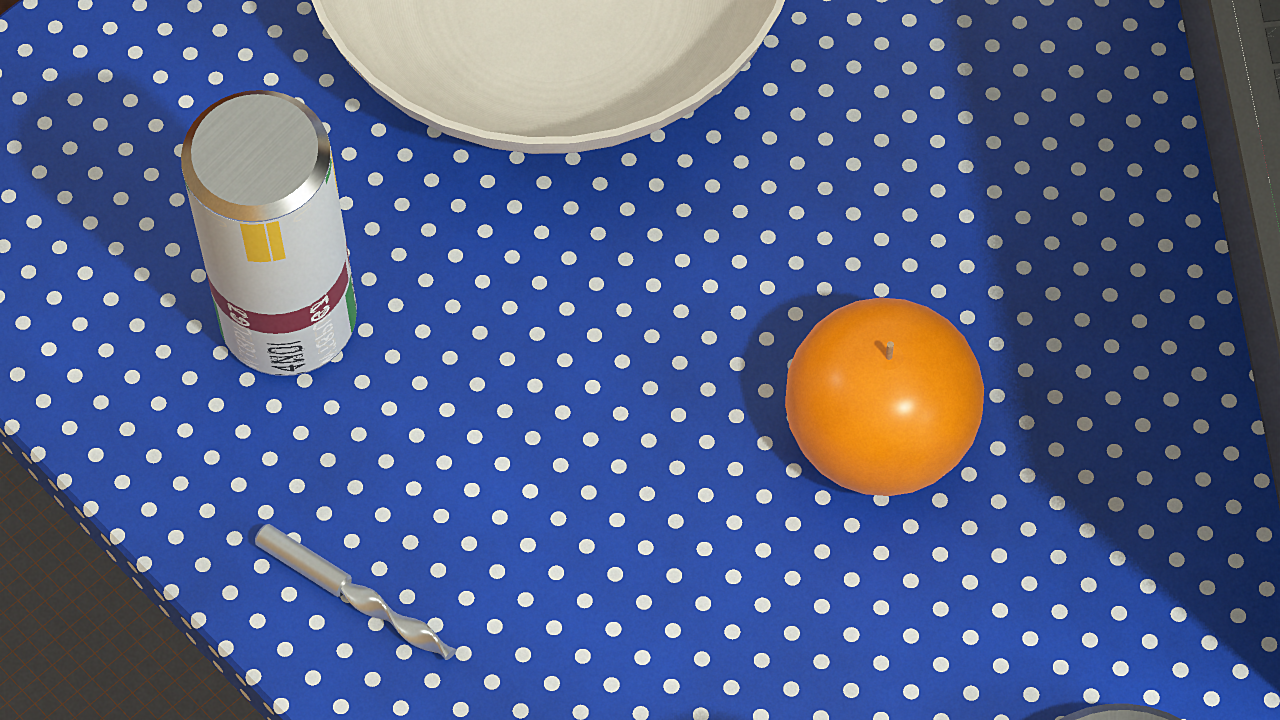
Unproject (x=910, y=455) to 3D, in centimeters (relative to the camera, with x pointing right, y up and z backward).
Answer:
(9.8, -3.5, -140.6)

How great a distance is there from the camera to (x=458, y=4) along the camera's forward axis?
1544 millimetres

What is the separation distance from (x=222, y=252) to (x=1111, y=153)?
1.183ft

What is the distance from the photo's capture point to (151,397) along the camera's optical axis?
1474 mm

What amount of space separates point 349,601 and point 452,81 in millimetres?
222

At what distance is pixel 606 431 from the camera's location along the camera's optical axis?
146.6cm

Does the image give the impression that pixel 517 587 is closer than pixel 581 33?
Yes

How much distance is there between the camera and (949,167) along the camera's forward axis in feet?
4.969

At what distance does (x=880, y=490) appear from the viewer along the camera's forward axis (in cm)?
142.2

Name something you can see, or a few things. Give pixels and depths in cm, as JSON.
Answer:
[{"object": "can", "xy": [271, 231], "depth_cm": 136.8}]

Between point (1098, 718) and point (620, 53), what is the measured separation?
0.340 m

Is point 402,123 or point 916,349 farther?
point 402,123

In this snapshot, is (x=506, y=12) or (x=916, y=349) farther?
(x=506, y=12)

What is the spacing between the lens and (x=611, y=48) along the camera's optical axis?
5.035ft

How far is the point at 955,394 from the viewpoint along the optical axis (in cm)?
140.7

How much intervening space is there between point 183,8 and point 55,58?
5.5 centimetres

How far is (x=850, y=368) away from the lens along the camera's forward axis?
140.4cm

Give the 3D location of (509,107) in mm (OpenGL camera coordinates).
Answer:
(-51, 99, -1520)
